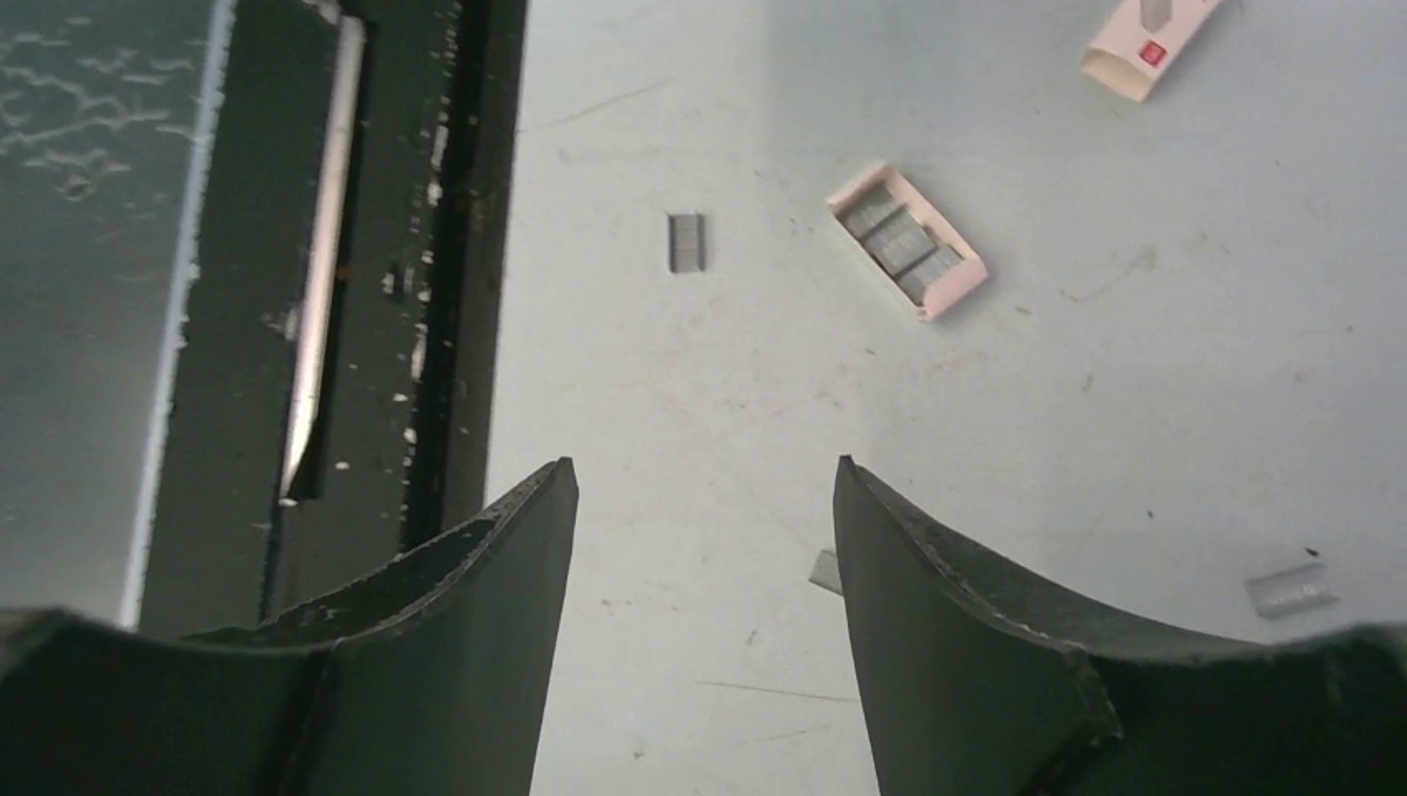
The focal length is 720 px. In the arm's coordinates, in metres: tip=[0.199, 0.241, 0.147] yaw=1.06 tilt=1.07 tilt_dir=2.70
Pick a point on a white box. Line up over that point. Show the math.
White box: pixel (1135, 33)
Going straight down, the gripper lands at: (744, 500)
Gap right in the image ≈ 0.157 m
Gap up in the image ≈ 0.181 m
Image right, in the arm's axes = (cos(yaw), sin(yaw)) = (cos(1.06), sin(1.06)) = (0.489, 0.872)
Image up, in the arm's axes = (-sin(yaw), cos(yaw)) = (-0.872, 0.489)
Move = gap right * image right + gap up * image up = 0.157 * (0.489, 0.872) + 0.181 * (-0.872, 0.489) = (-0.081, 0.225) m
Goal = tip + move = (0.199, 0.241) + (-0.081, 0.225) = (0.118, 0.466) m
Length of the move = sqrt((-0.081)^2 + 0.225^2) = 0.239 m
Lined up already (within 0.02 m)? 0.239 >= 0.02, so no
